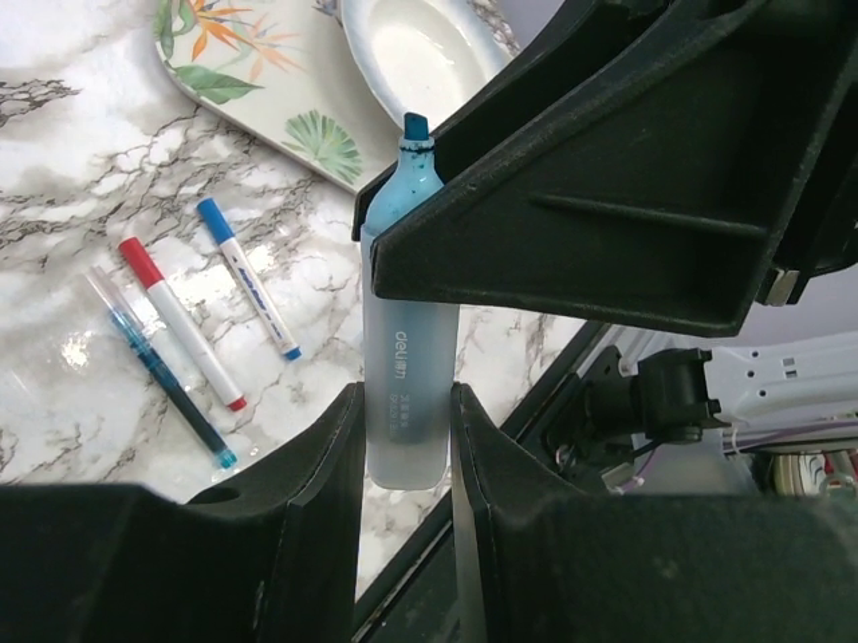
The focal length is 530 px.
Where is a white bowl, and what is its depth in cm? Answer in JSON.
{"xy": [424, 54], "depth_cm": 52.0}
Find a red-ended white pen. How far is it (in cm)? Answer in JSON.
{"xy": [162, 295], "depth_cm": 31.8}
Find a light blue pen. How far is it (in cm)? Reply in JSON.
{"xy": [224, 237], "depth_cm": 35.3}
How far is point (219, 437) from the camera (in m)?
0.321
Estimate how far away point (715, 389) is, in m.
0.466
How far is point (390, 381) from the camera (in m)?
0.129
